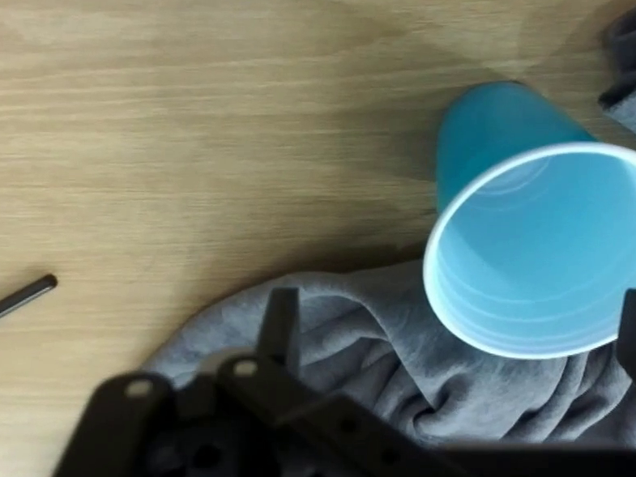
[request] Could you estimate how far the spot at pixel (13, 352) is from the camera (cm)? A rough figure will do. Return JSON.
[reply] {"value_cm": 41}
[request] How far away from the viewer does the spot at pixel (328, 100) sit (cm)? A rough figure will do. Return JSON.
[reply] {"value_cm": 31}
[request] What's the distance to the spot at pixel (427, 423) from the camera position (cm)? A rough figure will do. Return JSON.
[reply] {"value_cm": 30}
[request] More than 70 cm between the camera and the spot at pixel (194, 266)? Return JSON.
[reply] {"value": false}
